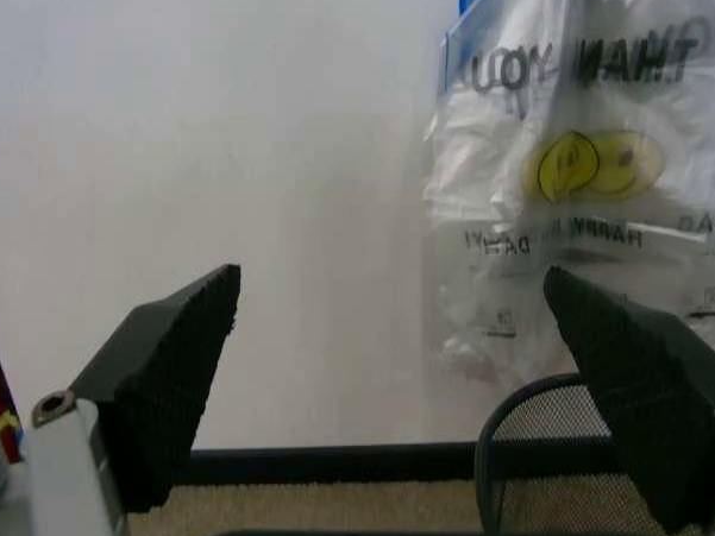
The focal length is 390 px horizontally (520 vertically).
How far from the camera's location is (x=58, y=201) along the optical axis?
50.7 centimetres

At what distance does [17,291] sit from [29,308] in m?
0.022

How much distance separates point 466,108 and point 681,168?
218 mm

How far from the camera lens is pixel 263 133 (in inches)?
18.77

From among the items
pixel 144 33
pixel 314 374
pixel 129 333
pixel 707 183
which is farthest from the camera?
pixel 314 374

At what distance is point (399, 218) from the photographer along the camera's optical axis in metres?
0.498

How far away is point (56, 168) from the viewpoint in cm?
49.6

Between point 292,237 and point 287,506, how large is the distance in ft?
1.011

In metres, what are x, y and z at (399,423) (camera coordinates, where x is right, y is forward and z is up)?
(0.064, 0.578, -0.176)

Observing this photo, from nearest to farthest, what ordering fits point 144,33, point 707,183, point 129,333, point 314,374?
point 129,333
point 707,183
point 144,33
point 314,374

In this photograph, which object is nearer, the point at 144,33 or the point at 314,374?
the point at 144,33

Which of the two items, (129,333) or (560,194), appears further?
(560,194)

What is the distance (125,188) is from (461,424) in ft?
1.728

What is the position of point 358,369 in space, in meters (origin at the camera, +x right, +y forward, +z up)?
(0.003, 0.557, -0.109)

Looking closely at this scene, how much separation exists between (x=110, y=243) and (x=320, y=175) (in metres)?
0.295

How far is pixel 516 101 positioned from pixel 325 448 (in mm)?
446

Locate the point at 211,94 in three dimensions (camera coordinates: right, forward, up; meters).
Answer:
(-0.175, 0.467, 0.156)

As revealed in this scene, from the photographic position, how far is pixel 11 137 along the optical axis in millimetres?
487

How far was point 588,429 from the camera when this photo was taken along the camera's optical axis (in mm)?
574

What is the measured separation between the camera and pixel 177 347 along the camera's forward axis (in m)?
0.091

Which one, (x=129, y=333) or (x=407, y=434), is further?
(x=407, y=434)

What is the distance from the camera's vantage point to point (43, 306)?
1.798ft

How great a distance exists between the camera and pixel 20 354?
0.570 meters
